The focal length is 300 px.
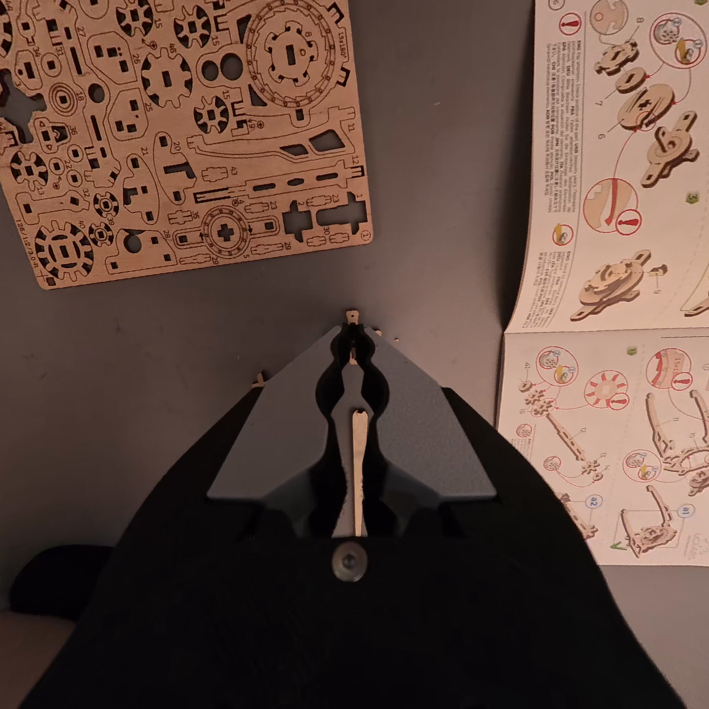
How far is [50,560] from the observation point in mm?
199

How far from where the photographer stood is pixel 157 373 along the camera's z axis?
0.172 metres

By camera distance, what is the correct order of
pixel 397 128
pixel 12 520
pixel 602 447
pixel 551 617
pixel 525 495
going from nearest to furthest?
pixel 551 617 < pixel 525 495 < pixel 397 128 < pixel 602 447 < pixel 12 520

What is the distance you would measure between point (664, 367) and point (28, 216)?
339 mm

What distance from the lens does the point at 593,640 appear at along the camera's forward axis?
0.139 feet

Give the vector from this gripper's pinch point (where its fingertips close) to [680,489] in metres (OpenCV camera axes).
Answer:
(0.194, 0.093, 0.022)

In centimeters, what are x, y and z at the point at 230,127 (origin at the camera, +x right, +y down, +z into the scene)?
(-5.8, -10.6, 13.9)

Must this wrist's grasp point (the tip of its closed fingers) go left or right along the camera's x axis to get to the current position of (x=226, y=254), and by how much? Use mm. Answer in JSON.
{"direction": "left", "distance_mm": 64}

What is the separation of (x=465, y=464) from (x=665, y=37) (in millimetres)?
192

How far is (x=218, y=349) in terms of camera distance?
0.167 meters

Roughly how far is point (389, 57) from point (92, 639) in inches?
7.97

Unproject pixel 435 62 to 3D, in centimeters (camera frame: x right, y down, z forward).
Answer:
(3.6, -12.9, 13.1)

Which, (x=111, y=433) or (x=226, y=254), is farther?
(x=111, y=433)

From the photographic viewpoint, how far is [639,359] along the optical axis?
0.515 ft

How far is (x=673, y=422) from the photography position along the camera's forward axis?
0.165 metres

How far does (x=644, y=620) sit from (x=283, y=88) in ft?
1.254

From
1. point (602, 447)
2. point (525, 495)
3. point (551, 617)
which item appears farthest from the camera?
point (602, 447)

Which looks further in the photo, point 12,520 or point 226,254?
point 12,520

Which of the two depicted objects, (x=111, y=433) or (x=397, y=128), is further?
(x=111, y=433)

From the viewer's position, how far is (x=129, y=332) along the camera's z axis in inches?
6.56

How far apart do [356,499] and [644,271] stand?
0.188 m

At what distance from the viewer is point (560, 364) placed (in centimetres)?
16.0

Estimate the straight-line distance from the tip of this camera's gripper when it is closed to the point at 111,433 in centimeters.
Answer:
16.3

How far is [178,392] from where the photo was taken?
0.572 ft

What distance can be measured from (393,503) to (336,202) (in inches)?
5.24

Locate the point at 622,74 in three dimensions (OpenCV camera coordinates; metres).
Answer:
(0.111, -0.116, 0.123)

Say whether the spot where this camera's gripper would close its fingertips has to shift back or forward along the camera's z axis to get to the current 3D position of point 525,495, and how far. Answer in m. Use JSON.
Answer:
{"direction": "back", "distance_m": 0.089}
